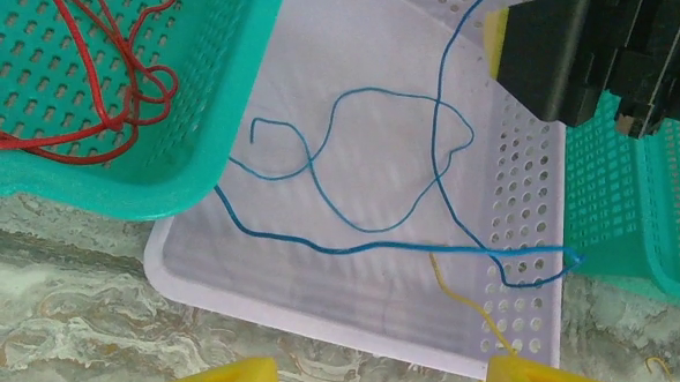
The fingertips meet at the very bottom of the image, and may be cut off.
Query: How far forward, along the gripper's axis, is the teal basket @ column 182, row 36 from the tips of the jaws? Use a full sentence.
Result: Only counting the approach direction, the teal basket @ column 182, row 36 is forward of the fingertip plane by 25.0cm.
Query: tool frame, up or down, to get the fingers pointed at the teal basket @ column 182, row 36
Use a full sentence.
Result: In the gripper frame, the vertical direction toward the teal basket @ column 182, row 36 is up.
